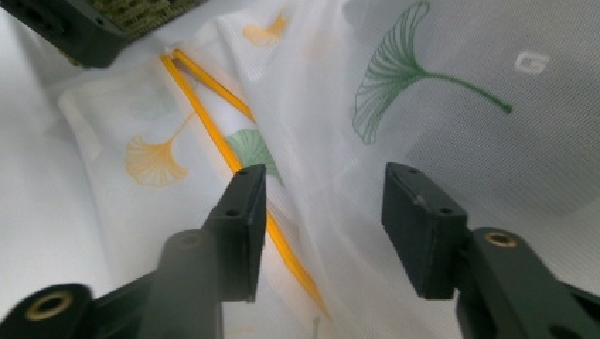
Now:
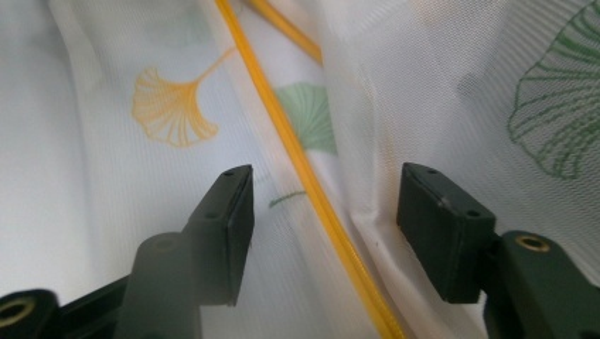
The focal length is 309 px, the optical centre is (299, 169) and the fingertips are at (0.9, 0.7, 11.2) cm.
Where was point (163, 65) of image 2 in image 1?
[145, 133]
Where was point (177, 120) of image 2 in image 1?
[159, 169]
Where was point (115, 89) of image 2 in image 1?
[112, 156]
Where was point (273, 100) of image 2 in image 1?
[224, 145]
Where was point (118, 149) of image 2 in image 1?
[119, 196]
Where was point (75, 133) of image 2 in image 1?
[86, 192]
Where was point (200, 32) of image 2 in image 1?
[169, 105]
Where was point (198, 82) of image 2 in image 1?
[171, 141]
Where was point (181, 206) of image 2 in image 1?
[172, 227]
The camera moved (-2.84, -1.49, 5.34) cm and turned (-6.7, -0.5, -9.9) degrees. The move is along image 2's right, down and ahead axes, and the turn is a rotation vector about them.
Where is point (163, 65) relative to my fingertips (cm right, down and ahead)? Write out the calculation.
In image 1: (145, 133)
Lens distortion: small
With the camera's turn undone = (145, 133) rotated by (6.7, 0.5, 9.9) degrees = (156, 70)
Parallax in x = 156 − 163 = -7 px, too small to triangulate
Estimated depth ≈ 15.1 cm
Right of the camera = (x − centre x) × depth / focal length = (163 − 299) × 15.1 / 309 = -6.6 cm
Down from the camera = (y − centre y) × depth / focal length = (65 − 169) × 15.1 / 309 = -5.1 cm
Offset = (right, down, depth) − fingertips = (-6.6, -5.1, 15.1) − (0.9, 0.7, 11.2) = (-7.5, -5.8, 3.9) cm
Between the fingers? no
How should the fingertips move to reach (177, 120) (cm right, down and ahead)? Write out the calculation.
In image 1: (159, 169)
Lens distortion: small, but the point shifts too little to triangulate reliably
Estimated depth ≈ 13.5 cm
Right of the camera = (x − centre x) × depth / focal length = (177 − 299) × 13.5 / 309 = -5.3 cm
Down from the camera = (y − centre y) × depth / focal length = (120 − 169) × 13.5 / 309 = -2.1 cm
Offset = (right, down, depth) − fingertips = (-5.3, -2.1, 13.5) − (0.9, 0.7, 11.2) = (-6.2, -2.8, 2.3) cm
Between the fingers? no
